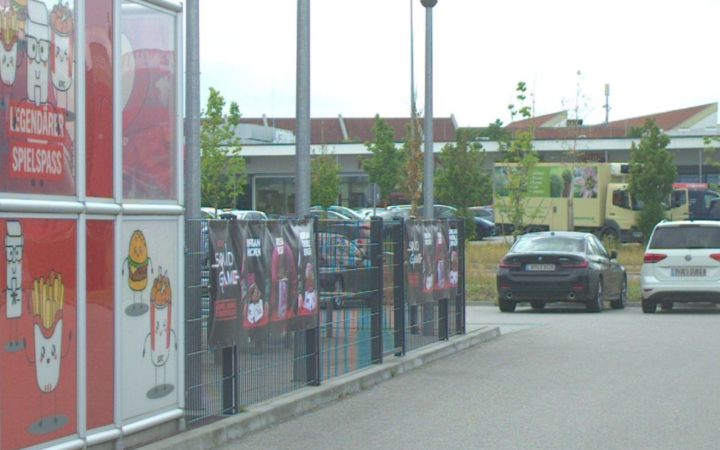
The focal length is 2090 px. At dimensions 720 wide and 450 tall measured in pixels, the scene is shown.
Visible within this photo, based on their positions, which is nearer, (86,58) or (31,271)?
(31,271)

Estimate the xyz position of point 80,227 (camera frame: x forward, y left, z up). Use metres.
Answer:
(10.39, 1.40, -0.01)

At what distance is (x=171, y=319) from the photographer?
11991 millimetres

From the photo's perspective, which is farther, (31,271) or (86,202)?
(86,202)

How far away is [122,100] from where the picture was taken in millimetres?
11117

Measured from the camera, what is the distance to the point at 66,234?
10252 mm

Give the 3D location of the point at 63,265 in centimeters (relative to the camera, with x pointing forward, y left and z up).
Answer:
(1017, 145, -20)

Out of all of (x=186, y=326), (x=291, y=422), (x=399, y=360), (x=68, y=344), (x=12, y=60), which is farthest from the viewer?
(x=399, y=360)

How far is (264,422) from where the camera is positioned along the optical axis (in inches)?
521

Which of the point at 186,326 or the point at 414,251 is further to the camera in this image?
the point at 414,251

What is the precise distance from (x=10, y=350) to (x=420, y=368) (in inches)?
369

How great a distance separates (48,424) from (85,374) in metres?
0.57

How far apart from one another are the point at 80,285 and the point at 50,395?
2.03ft

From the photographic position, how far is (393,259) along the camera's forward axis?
716 inches

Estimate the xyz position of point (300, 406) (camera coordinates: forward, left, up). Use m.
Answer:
(14.27, 0.40, -1.23)

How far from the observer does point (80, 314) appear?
10.4 meters

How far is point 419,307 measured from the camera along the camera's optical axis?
1933cm

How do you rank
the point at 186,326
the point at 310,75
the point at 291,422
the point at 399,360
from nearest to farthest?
1. the point at 186,326
2. the point at 291,422
3. the point at 310,75
4. the point at 399,360

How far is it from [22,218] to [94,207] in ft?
3.05

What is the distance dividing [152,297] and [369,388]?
4993 mm

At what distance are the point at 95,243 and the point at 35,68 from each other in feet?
3.10

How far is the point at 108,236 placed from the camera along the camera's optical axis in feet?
35.7

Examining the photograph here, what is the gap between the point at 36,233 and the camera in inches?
388
